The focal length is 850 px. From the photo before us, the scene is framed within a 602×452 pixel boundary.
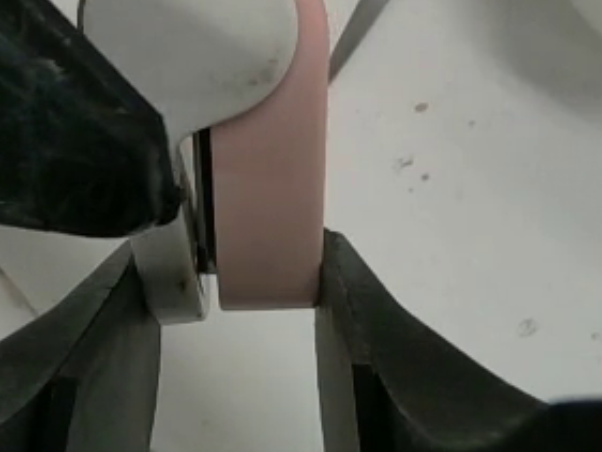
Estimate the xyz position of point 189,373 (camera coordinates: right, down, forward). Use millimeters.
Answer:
(-54, 70, 412)

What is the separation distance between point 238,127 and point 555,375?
0.278m

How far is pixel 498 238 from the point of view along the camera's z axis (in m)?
0.371

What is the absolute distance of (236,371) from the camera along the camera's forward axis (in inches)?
15.88

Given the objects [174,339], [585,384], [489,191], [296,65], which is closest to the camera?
[296,65]

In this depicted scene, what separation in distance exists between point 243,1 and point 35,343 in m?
0.046

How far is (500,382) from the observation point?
8.5 centimetres

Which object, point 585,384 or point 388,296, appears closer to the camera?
point 388,296

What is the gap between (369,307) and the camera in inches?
4.17

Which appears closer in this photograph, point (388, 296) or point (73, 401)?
point (73, 401)

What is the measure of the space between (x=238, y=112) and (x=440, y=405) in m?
0.048

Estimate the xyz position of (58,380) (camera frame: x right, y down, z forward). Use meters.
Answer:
(-0.024, 0.015, 0.085)

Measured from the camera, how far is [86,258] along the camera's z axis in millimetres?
441

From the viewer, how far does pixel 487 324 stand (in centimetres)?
36.7

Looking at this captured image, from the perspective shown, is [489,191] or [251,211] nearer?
[251,211]

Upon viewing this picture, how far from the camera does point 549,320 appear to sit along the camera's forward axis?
359 millimetres

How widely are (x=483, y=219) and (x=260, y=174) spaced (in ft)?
0.893

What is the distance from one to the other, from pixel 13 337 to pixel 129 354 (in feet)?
0.044

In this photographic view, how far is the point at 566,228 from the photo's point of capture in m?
0.361

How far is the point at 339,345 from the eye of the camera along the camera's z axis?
0.309 feet

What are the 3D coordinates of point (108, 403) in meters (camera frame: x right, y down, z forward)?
(-0.020, 0.018, 0.089)

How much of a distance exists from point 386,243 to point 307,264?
0.867 ft

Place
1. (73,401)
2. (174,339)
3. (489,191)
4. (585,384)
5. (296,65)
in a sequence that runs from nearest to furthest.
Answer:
(73,401), (296,65), (585,384), (489,191), (174,339)
